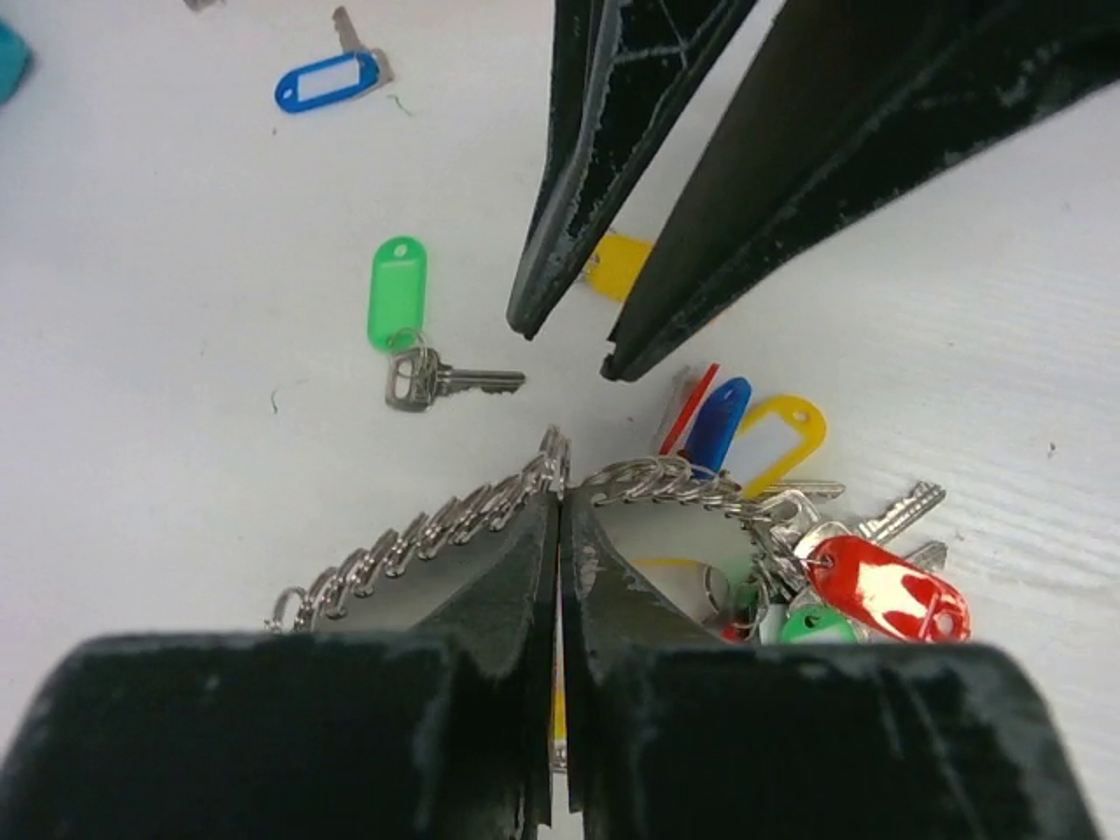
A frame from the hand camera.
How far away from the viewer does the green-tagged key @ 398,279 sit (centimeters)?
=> Around 26.1 cm
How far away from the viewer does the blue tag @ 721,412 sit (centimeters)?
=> Around 21.2 cm
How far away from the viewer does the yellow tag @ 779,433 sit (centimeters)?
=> Around 22.2 cm
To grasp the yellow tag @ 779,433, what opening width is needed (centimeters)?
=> Around 2.2 cm
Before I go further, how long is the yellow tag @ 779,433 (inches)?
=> Around 1.4 in
